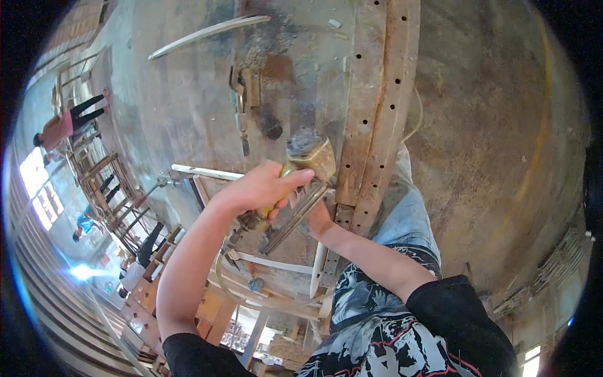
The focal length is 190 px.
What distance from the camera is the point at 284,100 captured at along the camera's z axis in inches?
15.35

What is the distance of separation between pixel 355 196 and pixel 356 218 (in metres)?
0.081

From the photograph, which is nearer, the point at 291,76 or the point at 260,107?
the point at 291,76

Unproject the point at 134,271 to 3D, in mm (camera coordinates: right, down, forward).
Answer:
(-2545, 1192, 1855)

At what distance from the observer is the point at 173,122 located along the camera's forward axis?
0.480 metres

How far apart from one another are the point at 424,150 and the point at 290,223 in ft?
3.315

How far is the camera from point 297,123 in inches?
16.28

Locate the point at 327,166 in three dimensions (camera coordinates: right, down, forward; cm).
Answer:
(4.0, -4.3, 33.4)

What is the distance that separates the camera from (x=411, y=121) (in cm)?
87.4

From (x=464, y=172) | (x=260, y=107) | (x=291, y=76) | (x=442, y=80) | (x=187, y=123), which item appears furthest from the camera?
(x=464, y=172)

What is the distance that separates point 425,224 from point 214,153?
63.8 cm

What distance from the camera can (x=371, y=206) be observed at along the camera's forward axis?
436 millimetres

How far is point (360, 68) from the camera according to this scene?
25.9cm

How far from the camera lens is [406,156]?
73.6cm

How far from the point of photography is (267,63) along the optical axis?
0.340 meters

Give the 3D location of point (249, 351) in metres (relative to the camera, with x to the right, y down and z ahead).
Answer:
(-0.446, 1.297, 1.123)

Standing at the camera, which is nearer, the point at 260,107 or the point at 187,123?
the point at 260,107

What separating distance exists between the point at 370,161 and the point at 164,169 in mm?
760

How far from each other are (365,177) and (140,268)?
3.279 metres

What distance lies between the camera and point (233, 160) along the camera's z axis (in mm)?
518

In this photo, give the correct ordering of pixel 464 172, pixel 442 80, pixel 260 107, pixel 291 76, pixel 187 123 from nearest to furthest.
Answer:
pixel 291 76, pixel 260 107, pixel 187 123, pixel 442 80, pixel 464 172

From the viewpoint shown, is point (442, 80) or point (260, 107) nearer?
point (260, 107)

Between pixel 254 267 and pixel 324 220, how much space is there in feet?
1.973
